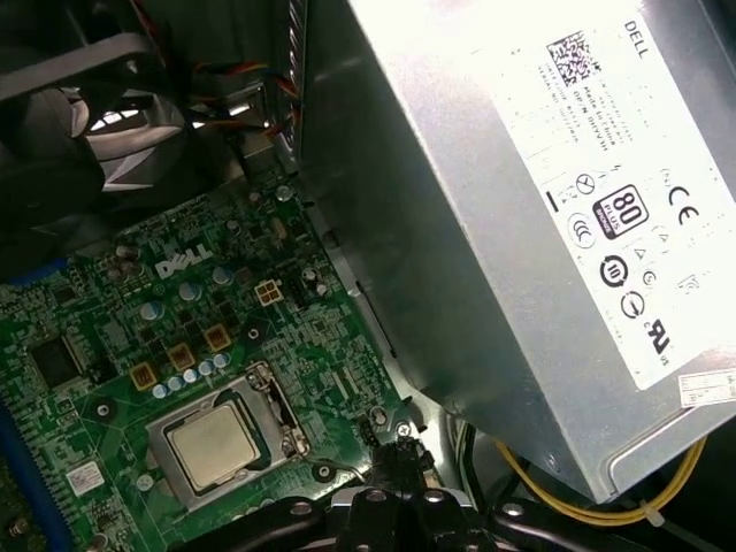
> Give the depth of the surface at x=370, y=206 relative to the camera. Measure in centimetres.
14.7
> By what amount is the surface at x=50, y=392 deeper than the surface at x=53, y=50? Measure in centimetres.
11.9
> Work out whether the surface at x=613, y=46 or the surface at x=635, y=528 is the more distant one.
surface at x=635, y=528
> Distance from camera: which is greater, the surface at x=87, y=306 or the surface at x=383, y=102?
surface at x=87, y=306
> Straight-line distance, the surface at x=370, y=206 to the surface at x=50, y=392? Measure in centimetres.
17.3
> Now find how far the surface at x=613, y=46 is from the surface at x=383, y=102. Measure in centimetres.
5.3
